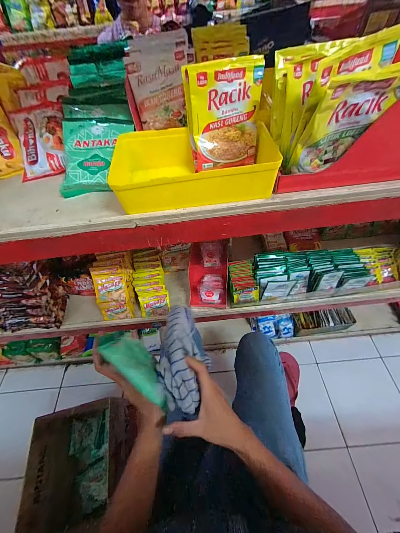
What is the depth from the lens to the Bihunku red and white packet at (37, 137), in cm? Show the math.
Edge pixels: (33, 106), (49, 176)
Physical size across the view ≈ 13.5 cm
Size in the image = √((49 − 33)² + (176 − 106)²) = 72 px
Focal length ≈ 210 px
Depth = focal length × physical size ÷ size in the image = 210 × 13.5 ÷ 72 = 39.4 cm
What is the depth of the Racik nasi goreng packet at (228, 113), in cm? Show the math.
Edge pixels: (222, 59), (222, 168)
Physical size across the view ≈ 15.9 cm
Size in the image = 168 − 59 = 109 px
Depth = focal length × physical size ÷ size in the image = 210 × 15.9 ÷ 109 = 30.6 cm
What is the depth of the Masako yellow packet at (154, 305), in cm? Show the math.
Edge pixels: (139, 306), (169, 302)
Physical size across the view ≈ 9.0 cm
Size in the image = √((169 − 139)² + (306 − 302)²) = 30 px
Depth = focal length × physical size ÷ size in the image = 210 × 9.0 ÷ 30 = 63.0 cm
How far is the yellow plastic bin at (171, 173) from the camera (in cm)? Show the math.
Edge pixels: (108, 176), (282, 159)
Physical size across the view ≈ 26.1 cm
Size in the image = √((282 − 108)² + (176 − 159)²) = 175 px
Depth = focal length × physical size ÷ size in the image = 210 × 26.1 ÷ 175 = 31.3 cm
